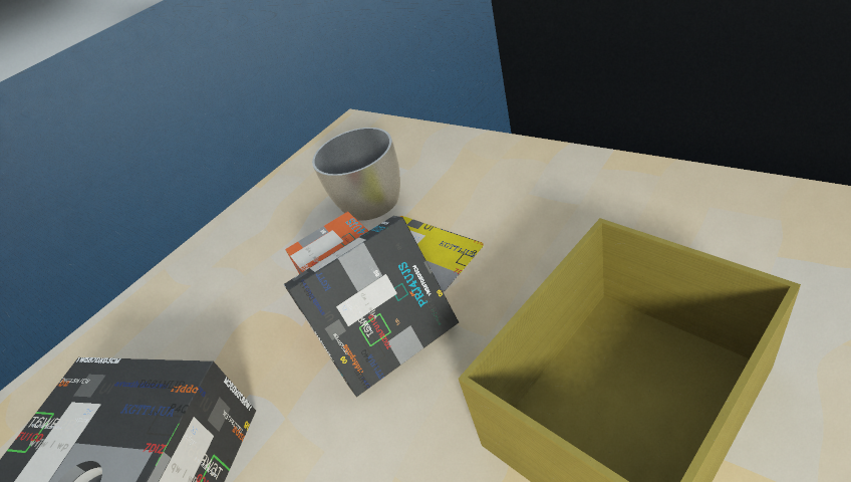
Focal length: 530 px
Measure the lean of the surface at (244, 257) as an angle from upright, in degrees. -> 90°
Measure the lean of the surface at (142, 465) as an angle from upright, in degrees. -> 90°
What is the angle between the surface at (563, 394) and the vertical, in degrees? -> 90°
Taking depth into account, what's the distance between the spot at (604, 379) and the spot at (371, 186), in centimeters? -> 22.8 centimetres
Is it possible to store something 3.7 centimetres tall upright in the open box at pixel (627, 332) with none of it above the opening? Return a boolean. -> True
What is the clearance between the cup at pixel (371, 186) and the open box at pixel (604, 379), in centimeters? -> 18.6 centimetres
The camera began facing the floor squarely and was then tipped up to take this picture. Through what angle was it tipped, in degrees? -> 49°
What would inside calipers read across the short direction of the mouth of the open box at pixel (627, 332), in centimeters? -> 9.1 centimetres
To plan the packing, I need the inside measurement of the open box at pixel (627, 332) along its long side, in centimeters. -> 11.8 centimetres
